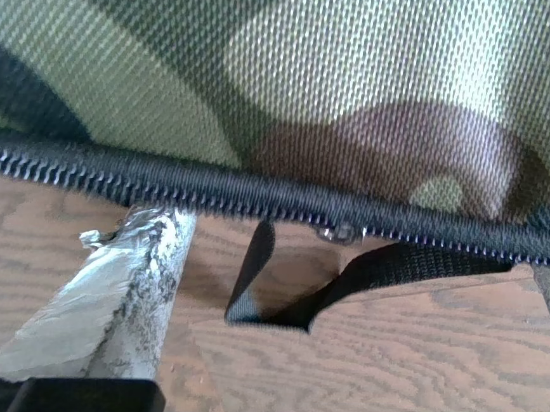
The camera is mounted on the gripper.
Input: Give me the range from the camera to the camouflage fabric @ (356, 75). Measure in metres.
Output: approx. 0.066 m
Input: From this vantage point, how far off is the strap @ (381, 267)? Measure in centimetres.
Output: approx. 23.6 cm
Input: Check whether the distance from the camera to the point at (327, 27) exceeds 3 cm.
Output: yes
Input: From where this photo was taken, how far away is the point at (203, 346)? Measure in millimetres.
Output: approx. 314 mm
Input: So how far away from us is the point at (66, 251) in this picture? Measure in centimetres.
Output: approx. 31.2 cm
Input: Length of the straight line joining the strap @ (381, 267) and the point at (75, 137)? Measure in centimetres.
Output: approx. 19.3 cm
